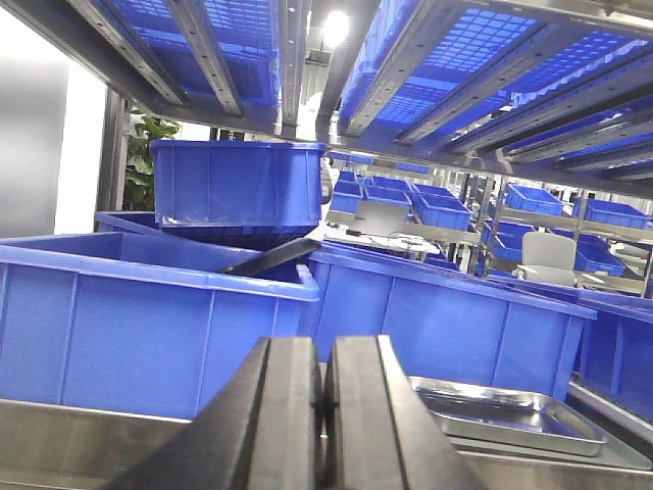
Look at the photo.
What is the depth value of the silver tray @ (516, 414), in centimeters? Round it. About 72 centimeters from the camera.
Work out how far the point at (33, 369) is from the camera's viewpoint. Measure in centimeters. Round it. Its depth is about 52 centimeters.
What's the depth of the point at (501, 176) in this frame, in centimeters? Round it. I'd say 137 centimeters.
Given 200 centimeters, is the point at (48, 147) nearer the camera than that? yes
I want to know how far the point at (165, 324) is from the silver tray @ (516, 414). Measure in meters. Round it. Around 0.51 meters, point to point.
